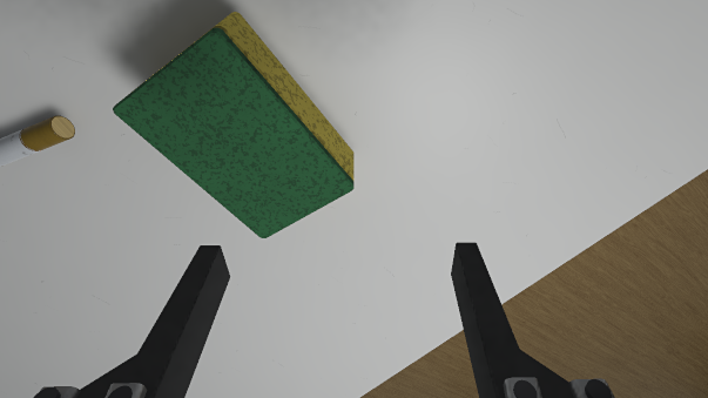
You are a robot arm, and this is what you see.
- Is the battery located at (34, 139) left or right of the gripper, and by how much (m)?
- 0.176 meters left
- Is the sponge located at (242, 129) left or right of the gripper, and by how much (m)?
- 0.053 meters left
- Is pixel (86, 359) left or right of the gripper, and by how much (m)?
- 0.255 meters left
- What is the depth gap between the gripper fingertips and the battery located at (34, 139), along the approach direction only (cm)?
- 10.0 centimeters
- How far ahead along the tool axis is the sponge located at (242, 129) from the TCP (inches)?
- 3.2 inches
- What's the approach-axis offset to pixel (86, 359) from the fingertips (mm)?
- 111 millimeters
